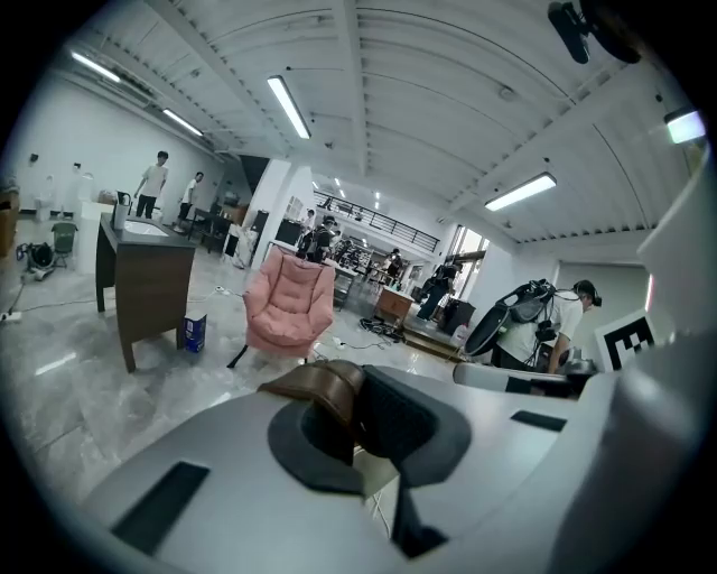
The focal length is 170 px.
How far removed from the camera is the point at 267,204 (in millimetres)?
3622

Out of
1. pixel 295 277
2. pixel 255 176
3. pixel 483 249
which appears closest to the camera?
pixel 295 277

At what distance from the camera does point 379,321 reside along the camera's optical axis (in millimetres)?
3142

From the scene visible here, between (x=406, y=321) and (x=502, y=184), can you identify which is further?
(x=406, y=321)

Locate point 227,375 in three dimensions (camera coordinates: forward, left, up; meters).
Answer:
(0.882, 0.864, -0.594)

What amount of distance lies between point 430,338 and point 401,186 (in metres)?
3.016

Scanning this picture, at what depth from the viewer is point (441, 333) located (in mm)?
3562

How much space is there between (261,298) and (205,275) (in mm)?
1952

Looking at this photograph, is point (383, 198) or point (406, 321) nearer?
point (406, 321)

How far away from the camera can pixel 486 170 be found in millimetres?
1698

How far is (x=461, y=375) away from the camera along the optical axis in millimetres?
139

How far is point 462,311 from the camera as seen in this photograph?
3.566 meters

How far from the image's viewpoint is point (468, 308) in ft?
11.696

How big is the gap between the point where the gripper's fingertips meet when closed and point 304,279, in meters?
1.462

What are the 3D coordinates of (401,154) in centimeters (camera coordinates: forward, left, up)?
(221.1, -67.5, 205.6)

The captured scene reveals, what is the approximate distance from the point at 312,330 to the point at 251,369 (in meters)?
0.561

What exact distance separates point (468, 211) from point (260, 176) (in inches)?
209.17

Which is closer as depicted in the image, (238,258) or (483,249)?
(238,258)

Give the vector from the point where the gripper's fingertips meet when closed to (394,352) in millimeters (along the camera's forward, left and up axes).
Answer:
(2201, -518, -911)

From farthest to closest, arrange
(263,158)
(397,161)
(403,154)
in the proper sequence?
(263,158) > (397,161) > (403,154)

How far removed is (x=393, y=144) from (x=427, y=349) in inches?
133.08

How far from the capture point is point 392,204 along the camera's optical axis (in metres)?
6.116

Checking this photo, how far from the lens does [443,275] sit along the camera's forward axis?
12.812ft

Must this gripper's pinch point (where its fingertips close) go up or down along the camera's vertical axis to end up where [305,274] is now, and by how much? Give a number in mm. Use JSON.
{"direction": "up", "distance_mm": 158}

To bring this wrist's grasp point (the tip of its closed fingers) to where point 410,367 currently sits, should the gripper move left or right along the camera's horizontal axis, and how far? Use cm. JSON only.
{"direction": "right", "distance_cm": 67.6}

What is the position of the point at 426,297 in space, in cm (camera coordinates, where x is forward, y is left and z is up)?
(420.8, -176.2, -31.2)

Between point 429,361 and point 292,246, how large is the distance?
3.328m
